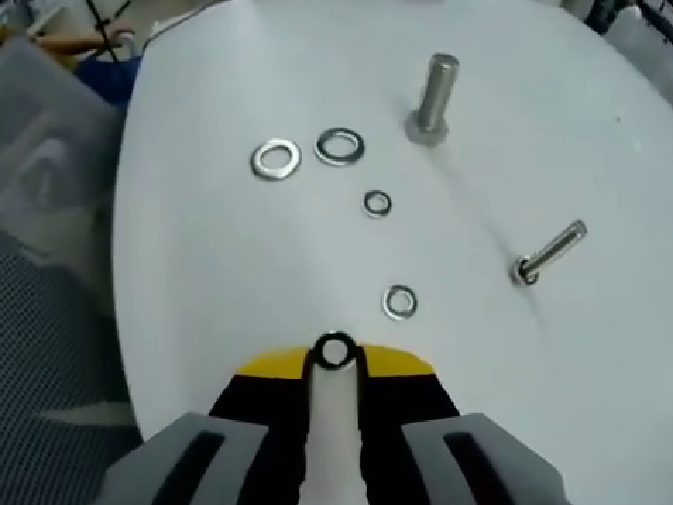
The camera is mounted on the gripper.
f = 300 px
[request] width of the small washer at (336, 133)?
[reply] Approximately 1.3 inches
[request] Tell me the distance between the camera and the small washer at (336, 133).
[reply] Approximately 8.2 inches
